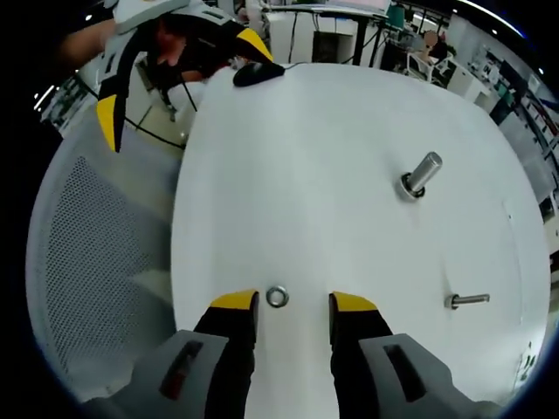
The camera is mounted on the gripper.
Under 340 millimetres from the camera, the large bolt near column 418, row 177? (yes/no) yes
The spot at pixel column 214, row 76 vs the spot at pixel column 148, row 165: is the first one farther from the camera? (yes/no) yes
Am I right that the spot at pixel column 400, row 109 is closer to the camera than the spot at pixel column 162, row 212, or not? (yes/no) no
